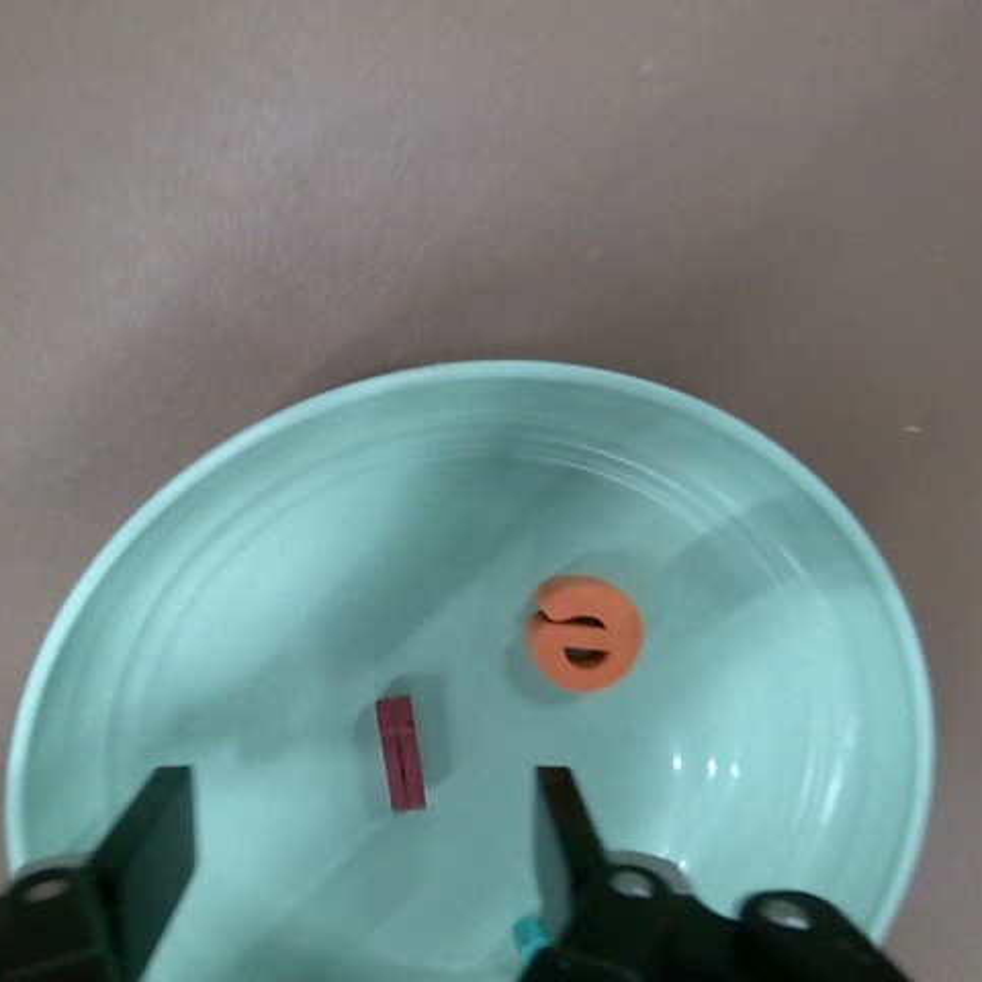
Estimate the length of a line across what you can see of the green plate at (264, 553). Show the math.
Physical span: about 18.4 cm
Edge pixels: (31, 672), (925, 672)
Apparent span = 925 - 31 = 894 px
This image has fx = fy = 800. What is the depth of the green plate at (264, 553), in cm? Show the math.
Depth = focal length * physical span / apparent span = 800 * 18.4 / 894 = 16.5 cm
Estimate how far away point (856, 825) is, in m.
0.18
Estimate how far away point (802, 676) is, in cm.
17.9
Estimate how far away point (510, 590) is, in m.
0.18
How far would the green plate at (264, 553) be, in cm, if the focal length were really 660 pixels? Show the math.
Depth = focal length * physical span / apparent span = 660 * 18.4 / 894 = 13.6 cm
